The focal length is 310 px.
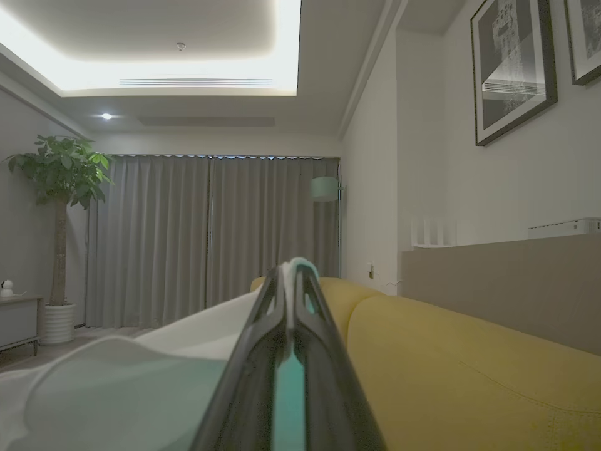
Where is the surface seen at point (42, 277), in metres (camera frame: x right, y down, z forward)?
(-2.515, 0.502, 2.812)

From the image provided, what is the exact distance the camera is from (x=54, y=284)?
9.178ft

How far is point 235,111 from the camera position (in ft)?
10.87

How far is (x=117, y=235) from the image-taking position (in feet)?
11.71

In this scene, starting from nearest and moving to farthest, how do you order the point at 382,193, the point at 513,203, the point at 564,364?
the point at 564,364, the point at 513,203, the point at 382,193

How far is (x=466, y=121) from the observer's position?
1618mm

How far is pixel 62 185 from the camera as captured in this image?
2809 millimetres

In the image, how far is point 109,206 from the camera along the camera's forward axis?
3616mm

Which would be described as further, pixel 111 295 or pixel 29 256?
pixel 111 295

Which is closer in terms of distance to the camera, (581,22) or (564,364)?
(564,364)

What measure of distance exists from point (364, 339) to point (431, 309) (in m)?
0.29

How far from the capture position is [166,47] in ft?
8.47

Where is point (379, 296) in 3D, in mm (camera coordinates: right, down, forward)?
(354, 321, 1381)

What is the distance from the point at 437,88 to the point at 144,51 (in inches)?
92.56

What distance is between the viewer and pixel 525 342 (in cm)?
56.6

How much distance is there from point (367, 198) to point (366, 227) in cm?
21.7

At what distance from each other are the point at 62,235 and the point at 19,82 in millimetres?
1393

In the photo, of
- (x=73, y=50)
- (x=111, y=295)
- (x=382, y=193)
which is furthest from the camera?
(x=111, y=295)

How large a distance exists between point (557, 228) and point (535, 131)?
567mm

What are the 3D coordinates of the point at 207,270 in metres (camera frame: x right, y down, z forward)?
(-1.099, 0.536, 3.566)

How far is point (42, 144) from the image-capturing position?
278.1 centimetres

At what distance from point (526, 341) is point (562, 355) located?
88mm

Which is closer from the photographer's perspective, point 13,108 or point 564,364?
point 564,364
